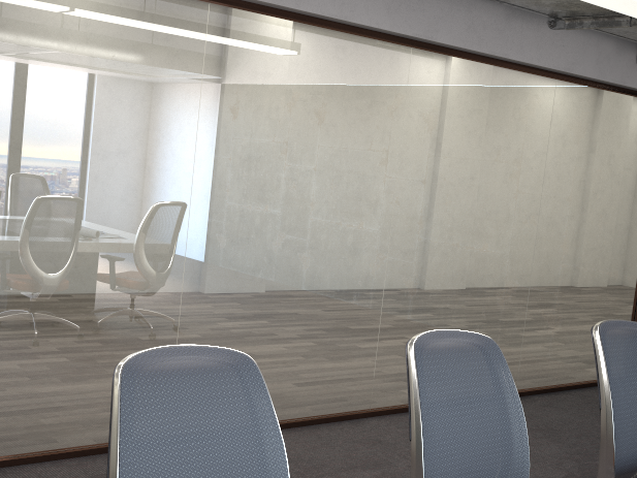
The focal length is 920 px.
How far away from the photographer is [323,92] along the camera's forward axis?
5.39 m

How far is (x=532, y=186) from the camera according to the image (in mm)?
6835

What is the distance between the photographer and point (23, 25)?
13.6 ft

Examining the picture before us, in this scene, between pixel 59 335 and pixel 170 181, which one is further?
pixel 170 181

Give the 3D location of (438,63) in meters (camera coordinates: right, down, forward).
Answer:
(0.77, -1.14, 6.00)

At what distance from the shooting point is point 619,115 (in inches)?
294

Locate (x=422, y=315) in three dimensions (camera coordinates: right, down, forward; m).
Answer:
(0.70, 0.52, 6.24)

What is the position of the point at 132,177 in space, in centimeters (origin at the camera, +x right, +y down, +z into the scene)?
(-95, -32, 463)

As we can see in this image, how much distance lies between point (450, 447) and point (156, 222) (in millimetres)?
2556

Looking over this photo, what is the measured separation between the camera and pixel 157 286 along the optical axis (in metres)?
4.82

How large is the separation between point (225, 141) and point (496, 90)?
2.31 m

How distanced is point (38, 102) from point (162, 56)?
2.36 feet

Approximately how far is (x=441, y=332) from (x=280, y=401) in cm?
286

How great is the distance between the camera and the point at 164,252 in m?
4.82

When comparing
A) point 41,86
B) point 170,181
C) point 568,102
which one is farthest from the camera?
point 568,102

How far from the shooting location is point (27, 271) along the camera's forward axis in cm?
432

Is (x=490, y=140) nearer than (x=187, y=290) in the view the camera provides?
No

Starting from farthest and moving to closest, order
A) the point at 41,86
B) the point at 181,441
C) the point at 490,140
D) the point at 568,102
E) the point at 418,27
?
the point at 568,102 > the point at 490,140 > the point at 418,27 > the point at 41,86 > the point at 181,441

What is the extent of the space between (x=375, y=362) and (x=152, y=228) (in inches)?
77.0

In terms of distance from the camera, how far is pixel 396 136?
5.84m

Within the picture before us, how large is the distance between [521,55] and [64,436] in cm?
392

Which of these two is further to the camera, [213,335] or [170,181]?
[213,335]

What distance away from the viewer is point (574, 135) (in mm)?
7095
